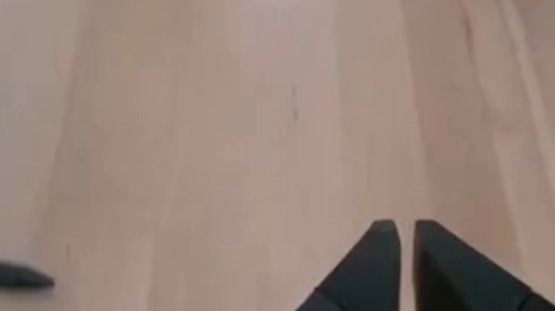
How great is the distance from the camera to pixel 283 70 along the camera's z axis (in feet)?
1.039

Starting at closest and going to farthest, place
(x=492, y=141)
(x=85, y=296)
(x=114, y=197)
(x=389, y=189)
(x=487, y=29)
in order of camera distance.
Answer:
1. (x=85, y=296)
2. (x=114, y=197)
3. (x=389, y=189)
4. (x=492, y=141)
5. (x=487, y=29)

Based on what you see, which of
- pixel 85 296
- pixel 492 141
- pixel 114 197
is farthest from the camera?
pixel 492 141

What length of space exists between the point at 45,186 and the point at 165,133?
58mm

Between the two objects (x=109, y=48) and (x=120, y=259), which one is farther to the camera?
(x=109, y=48)

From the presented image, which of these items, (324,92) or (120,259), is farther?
(324,92)

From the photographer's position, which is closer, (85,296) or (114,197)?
(85,296)

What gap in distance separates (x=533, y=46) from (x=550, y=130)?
2.81 inches

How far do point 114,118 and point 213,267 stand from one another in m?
0.090

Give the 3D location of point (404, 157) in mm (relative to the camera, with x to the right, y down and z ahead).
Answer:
(71, 1, 301)

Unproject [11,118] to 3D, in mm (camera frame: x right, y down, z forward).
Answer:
(-120, -17, 271)

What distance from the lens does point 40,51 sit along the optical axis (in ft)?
0.962

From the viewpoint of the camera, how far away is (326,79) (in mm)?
319

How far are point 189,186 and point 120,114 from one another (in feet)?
0.167

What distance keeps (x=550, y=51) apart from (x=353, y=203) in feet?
0.673

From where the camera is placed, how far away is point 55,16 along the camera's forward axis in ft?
1.005

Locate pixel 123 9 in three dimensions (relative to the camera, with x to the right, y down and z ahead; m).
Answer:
(-0.083, -0.080, 0.318)

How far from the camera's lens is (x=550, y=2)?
40.1 cm

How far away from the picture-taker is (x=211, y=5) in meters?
0.331

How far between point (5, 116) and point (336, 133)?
15.8 centimetres

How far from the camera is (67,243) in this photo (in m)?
0.245

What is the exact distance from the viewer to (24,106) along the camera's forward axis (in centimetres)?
27.6

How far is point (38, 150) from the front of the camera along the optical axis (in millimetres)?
265
